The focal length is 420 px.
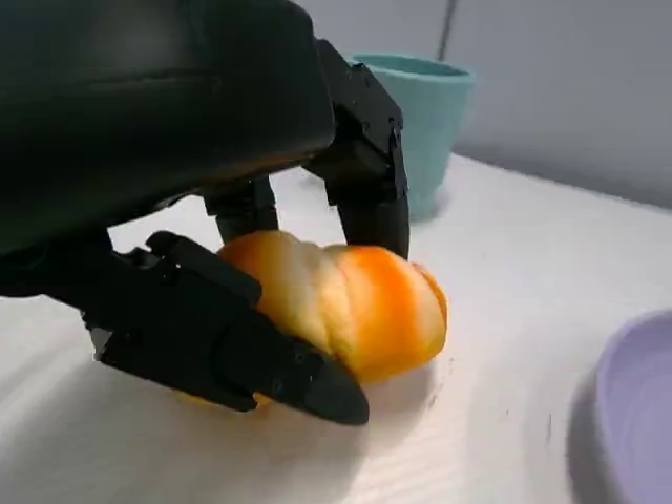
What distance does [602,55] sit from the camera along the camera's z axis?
346mm

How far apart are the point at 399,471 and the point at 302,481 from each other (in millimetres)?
33

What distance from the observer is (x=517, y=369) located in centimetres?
18.4

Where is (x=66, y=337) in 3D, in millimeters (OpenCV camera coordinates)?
(-120, 37, 179)

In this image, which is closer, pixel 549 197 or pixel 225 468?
pixel 225 468

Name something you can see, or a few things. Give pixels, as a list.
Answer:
- bread (347, 305)

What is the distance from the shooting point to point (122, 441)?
0.14m

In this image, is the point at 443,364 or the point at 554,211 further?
the point at 554,211

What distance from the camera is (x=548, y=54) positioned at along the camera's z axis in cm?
36.0

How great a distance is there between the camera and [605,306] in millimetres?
227

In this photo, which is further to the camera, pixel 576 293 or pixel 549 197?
pixel 549 197

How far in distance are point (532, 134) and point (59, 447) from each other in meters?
0.43

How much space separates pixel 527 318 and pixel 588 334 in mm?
30

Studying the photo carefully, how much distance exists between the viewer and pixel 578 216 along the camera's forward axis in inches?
12.50

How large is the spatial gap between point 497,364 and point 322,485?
9.4cm

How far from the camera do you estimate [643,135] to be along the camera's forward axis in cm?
36.9

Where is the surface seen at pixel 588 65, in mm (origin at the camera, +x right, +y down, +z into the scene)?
(213, -163, 353)

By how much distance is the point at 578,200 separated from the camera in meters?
0.34
